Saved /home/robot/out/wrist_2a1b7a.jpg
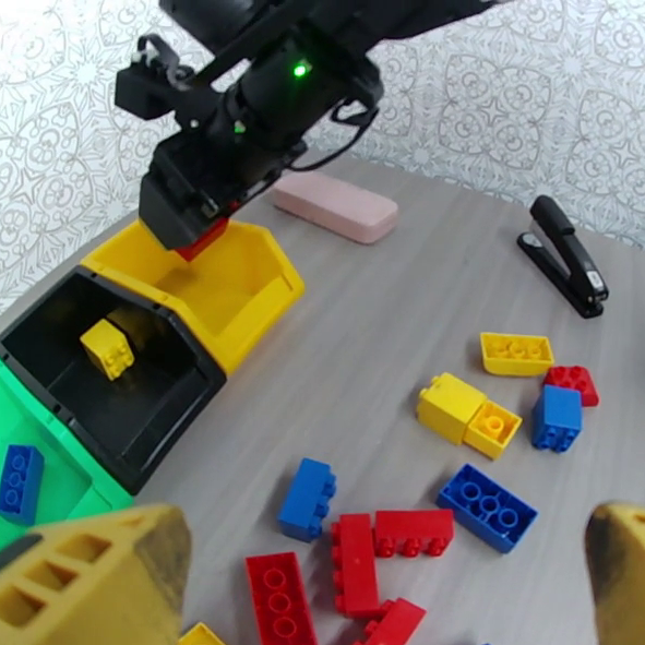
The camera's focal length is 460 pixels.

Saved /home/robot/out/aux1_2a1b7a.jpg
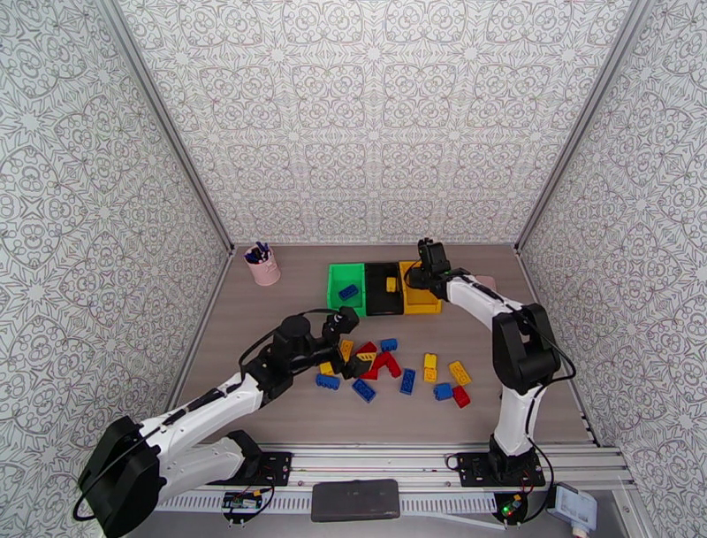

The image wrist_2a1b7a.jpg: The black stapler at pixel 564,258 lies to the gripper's right.
